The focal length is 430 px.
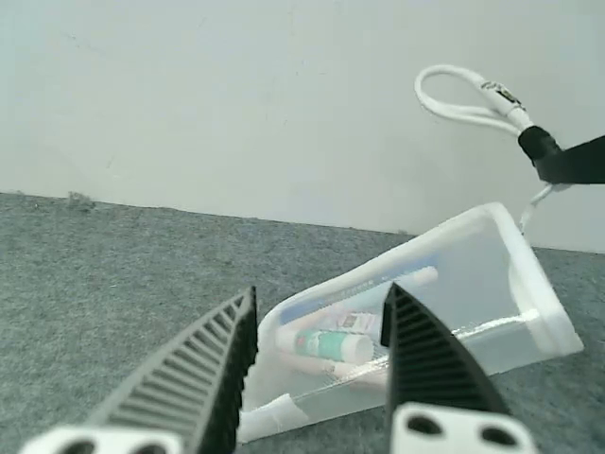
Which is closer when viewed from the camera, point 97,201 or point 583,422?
point 583,422

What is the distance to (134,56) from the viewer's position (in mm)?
454

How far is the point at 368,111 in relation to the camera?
505mm

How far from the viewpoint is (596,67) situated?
1.639 ft

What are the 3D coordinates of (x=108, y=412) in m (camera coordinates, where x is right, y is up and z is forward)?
(-0.036, -0.034, 0.080)

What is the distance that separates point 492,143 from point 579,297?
222mm

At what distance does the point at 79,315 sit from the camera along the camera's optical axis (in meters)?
0.367

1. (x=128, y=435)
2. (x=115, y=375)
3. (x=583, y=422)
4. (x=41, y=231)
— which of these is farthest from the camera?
(x=41, y=231)

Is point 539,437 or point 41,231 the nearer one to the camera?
point 539,437

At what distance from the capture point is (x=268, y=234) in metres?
0.533

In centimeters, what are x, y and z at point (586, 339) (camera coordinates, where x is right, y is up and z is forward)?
(31.3, -12.0, 46.7)

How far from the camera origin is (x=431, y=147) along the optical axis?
0.534 meters

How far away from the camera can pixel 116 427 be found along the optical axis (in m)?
0.077

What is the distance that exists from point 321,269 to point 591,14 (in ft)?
1.348

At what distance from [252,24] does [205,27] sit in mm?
49

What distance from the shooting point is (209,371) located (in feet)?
0.304

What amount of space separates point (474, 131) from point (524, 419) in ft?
1.080

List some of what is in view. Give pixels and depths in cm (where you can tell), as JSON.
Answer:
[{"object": "pouch", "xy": [473, 274]}, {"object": "green-and-white glue stick", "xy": [326, 344]}, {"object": "pen", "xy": [388, 284]}, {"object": "pale wall", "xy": [237, 95], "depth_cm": 48.3}]
